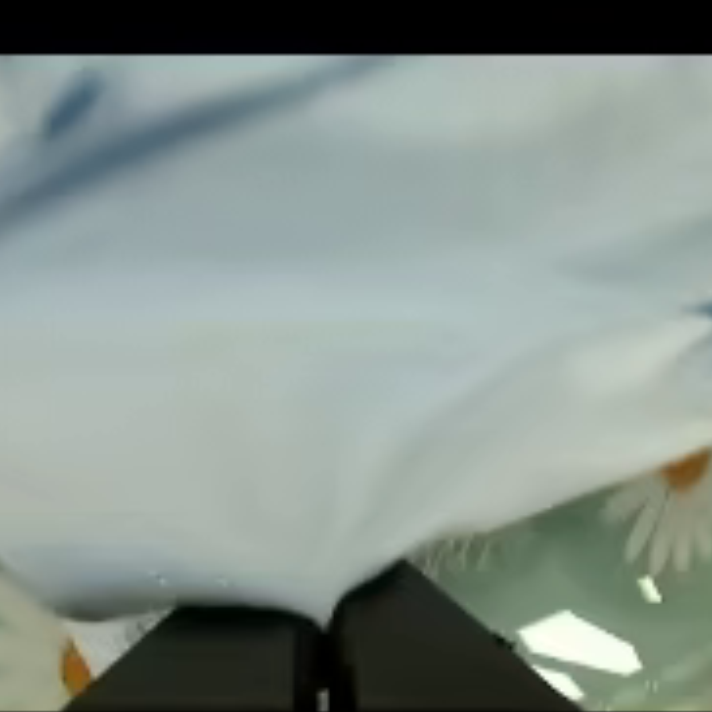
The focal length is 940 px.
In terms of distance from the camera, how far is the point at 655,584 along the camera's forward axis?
1.644 feet

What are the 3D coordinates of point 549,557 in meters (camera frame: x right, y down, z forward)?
(0.096, 0.100, 0.463)

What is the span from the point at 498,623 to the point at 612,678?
3.44 inches

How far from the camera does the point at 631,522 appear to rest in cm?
48.6

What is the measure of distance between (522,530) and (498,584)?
1.13 inches

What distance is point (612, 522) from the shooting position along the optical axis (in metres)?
0.480

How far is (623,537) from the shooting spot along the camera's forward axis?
1.593 ft

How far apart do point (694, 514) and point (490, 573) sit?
0.134 meters

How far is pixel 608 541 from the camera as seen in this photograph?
1.576ft

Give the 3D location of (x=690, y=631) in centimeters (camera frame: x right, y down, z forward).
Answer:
(18.6, 15.3, 51.9)

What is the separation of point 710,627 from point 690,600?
0.026m

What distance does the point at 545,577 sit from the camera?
46.3 cm

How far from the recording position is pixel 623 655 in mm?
495

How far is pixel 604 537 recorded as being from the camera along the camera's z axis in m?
0.479

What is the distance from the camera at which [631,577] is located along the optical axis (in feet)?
1.614

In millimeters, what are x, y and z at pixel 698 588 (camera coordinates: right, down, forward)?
(189, 129, 519)
